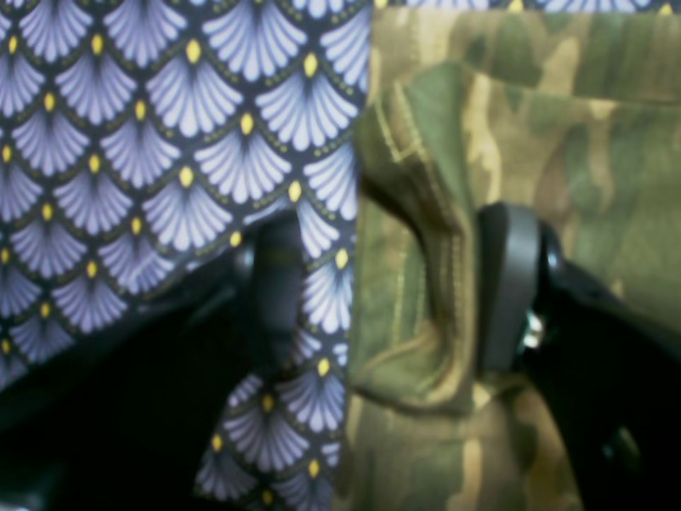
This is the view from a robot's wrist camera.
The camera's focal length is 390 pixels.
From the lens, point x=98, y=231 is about 16 cm away.
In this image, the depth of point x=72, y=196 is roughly 16 cm.
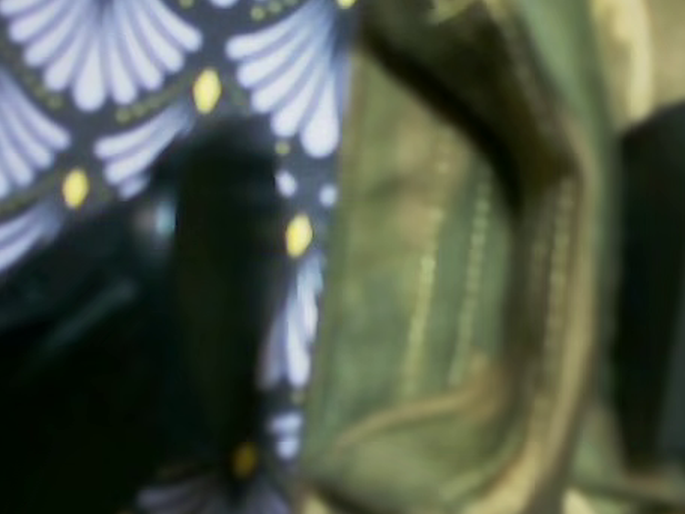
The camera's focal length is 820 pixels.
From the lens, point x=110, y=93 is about 14 cm away.
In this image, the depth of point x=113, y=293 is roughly 8 cm.
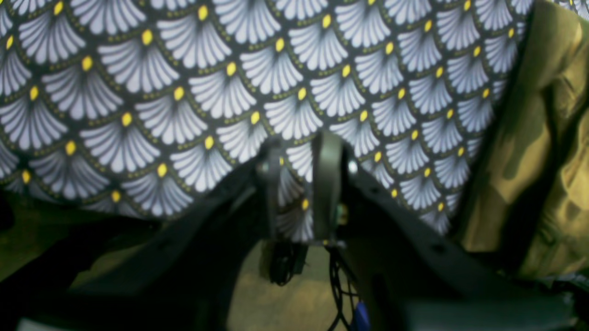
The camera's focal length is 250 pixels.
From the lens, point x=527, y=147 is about 15 cm away.
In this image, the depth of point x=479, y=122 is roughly 17 cm.
